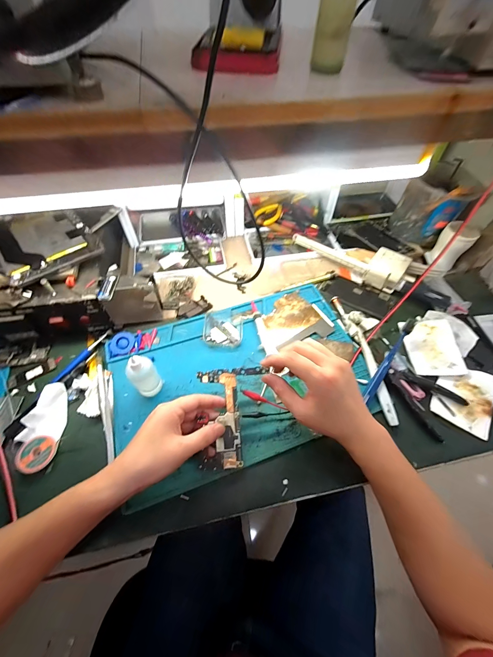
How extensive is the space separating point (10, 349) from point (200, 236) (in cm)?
39.1

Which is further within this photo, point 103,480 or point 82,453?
point 82,453

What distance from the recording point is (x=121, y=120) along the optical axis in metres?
0.243

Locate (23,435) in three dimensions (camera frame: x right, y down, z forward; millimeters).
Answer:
(-291, 139, 360)

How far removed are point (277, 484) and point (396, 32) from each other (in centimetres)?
66.9

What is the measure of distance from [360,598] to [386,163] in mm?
682

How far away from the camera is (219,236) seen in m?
0.593

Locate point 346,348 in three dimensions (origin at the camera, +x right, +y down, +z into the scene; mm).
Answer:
(162, 32, 447)

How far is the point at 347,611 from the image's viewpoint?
0.467m

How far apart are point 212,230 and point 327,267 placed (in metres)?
0.257

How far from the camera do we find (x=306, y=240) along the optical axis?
57.2cm

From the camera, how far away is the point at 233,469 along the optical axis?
0.341 m

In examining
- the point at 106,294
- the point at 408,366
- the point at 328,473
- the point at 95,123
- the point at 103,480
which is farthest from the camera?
the point at 408,366

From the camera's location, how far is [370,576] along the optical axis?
19.95 inches

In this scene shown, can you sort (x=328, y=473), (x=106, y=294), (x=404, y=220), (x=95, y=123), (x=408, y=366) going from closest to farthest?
(x=95, y=123) → (x=328, y=473) → (x=106, y=294) → (x=408, y=366) → (x=404, y=220)

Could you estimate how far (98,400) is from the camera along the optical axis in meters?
0.388

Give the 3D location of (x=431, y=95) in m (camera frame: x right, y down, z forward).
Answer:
(0.186, -0.234, 0.278)

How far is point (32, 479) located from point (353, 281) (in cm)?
58.5

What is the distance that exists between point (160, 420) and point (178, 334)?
0.178 m

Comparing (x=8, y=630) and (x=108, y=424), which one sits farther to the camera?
(x=8, y=630)

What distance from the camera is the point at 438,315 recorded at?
48.0cm

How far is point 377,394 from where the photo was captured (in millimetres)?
399

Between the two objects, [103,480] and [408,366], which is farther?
[408,366]
